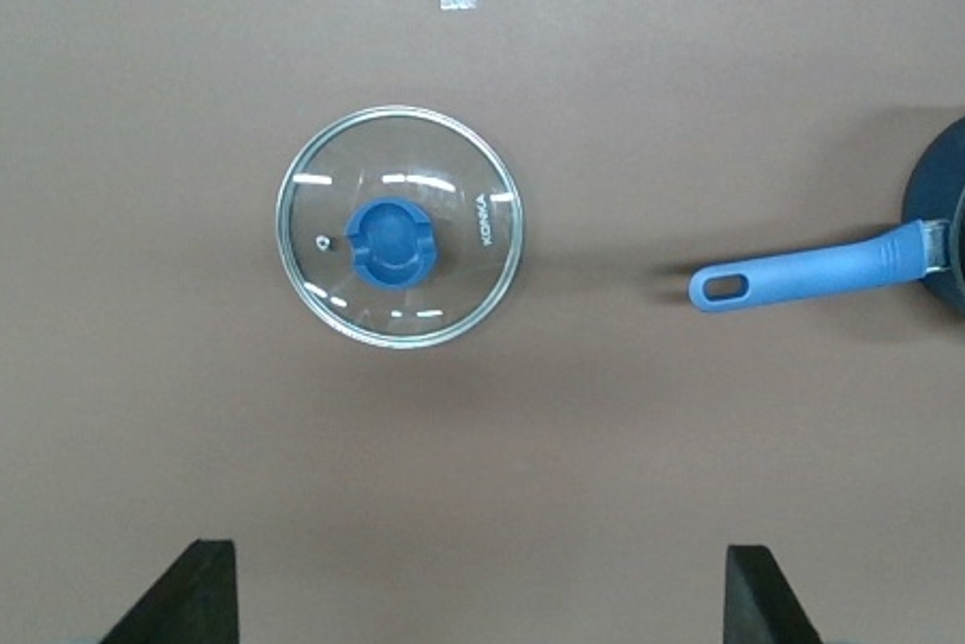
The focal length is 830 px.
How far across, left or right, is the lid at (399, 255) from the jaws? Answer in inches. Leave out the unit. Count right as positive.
-3.1
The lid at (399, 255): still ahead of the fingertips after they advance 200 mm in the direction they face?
Yes.
